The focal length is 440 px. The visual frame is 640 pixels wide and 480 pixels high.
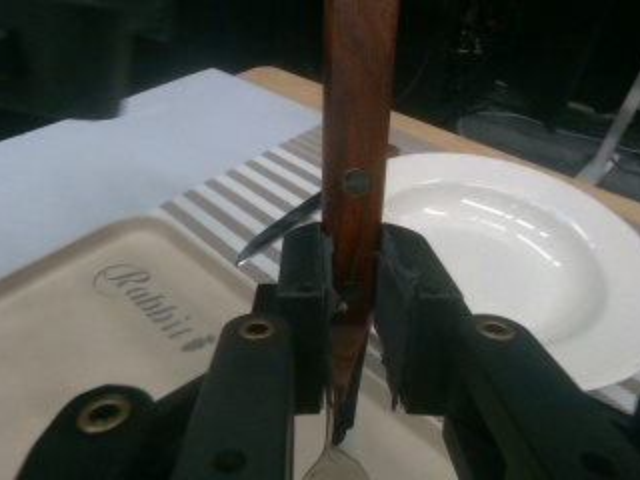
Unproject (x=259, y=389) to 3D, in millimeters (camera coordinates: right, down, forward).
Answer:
(-8, 20, 58)

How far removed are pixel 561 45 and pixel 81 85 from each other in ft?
5.769

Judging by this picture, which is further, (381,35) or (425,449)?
(425,449)

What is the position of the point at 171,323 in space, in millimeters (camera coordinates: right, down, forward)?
(-92, 51, 266)

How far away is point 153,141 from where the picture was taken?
433 mm

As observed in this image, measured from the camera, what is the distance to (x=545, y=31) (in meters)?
1.565

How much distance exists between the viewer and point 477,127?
1.820m

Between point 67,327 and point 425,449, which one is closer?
point 425,449

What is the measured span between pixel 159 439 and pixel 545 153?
187.8cm

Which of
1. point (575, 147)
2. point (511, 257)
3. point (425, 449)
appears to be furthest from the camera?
point (575, 147)

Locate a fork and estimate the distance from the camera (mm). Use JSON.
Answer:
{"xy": [359, 131], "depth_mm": 80}

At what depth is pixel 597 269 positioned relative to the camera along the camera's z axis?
0.282 meters

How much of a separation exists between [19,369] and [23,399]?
0.021 meters

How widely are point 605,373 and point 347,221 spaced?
0.647 feet

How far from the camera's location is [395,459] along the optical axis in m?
0.211

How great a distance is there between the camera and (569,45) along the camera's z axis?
1439 millimetres

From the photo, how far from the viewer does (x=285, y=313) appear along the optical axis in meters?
0.073

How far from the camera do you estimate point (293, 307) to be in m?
0.073
